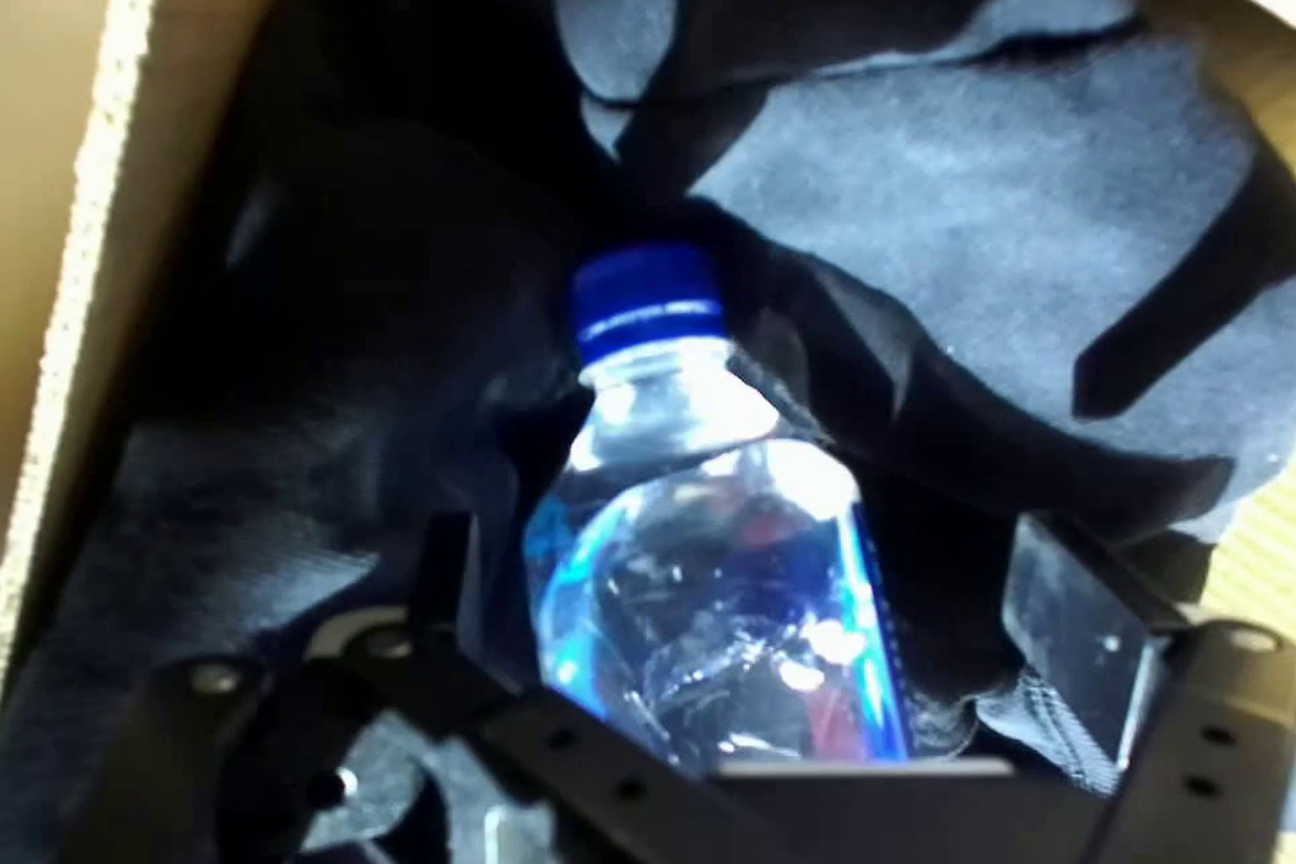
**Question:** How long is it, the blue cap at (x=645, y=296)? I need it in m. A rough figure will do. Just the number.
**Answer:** 0.03

